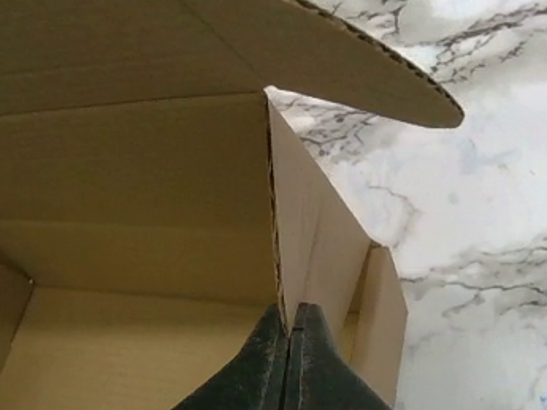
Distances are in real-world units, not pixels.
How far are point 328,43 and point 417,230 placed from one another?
0.146 meters

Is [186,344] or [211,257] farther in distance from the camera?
[186,344]

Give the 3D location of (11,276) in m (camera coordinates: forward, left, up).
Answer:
(0.274, 0.112, -0.031)

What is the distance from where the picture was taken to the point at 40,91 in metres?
0.134

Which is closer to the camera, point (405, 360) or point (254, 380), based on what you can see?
point (254, 380)

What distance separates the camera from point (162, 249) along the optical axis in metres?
0.217

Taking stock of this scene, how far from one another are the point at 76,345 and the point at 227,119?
168mm

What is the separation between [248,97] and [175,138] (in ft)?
0.090

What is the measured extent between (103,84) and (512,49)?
7.25 inches

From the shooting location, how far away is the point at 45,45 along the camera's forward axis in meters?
0.116

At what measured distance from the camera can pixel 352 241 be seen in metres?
0.192

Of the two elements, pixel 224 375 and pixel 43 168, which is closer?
pixel 224 375

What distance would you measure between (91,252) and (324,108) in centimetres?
11.4

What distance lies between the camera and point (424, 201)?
0.244 metres

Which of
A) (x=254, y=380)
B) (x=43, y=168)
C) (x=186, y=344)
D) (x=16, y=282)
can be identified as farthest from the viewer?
(x=16, y=282)

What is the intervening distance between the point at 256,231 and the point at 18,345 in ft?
0.482

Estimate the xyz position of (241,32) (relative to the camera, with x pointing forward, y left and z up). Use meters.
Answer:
(0.105, 0.005, 0.028)

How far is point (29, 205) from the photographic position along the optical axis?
208 mm

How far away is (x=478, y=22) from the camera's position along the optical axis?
0.261 metres

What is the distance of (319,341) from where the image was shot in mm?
116

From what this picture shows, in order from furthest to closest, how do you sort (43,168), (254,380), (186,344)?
(186,344) > (43,168) > (254,380)

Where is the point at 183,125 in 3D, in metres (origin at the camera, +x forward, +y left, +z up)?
(0.141, 0.020, 0.017)

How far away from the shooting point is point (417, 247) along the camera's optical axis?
0.239m
